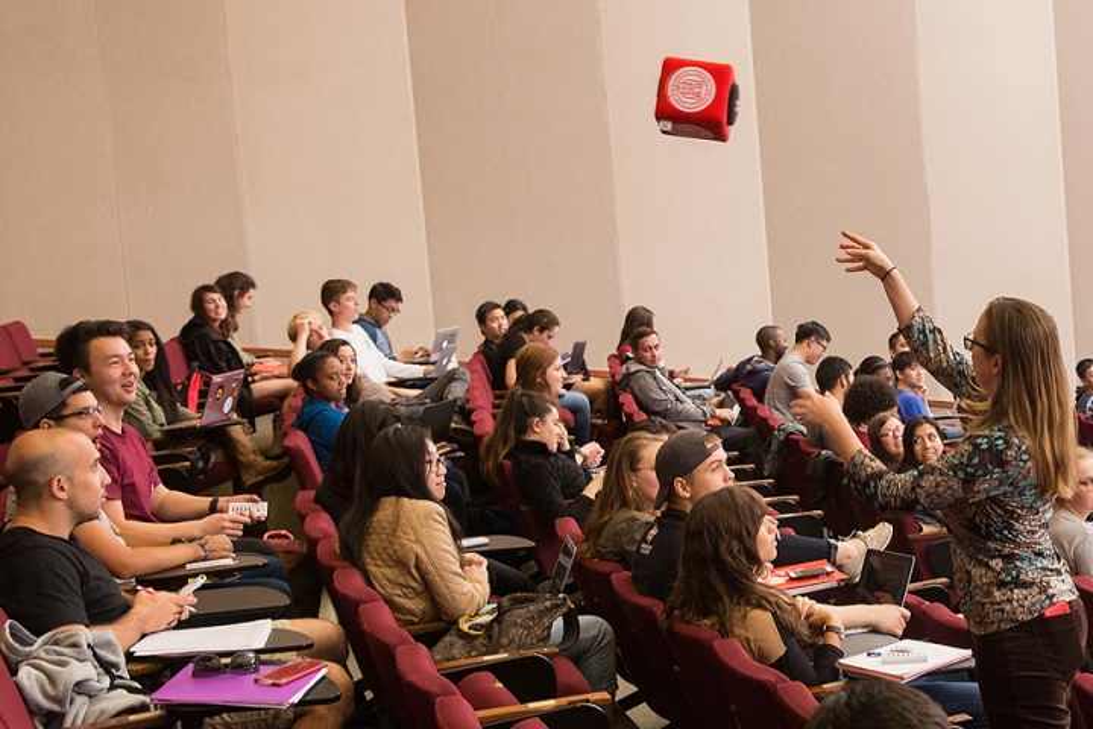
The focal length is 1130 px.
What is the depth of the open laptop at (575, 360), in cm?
587.5
